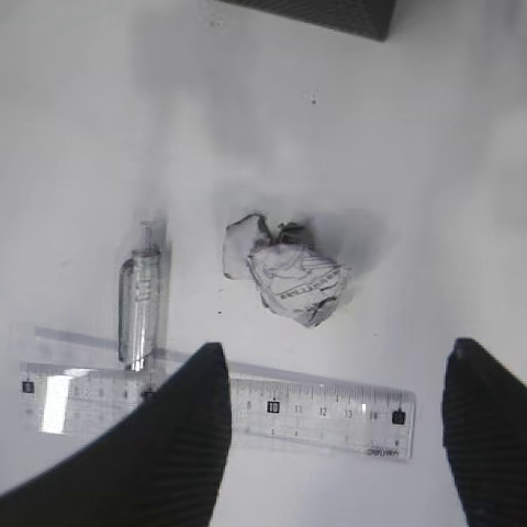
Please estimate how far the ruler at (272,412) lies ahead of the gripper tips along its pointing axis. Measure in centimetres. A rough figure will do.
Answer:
Around 7 centimetres to go.
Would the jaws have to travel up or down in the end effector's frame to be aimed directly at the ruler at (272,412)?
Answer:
It's down in the gripper's frame.
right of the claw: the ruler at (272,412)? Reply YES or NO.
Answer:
NO
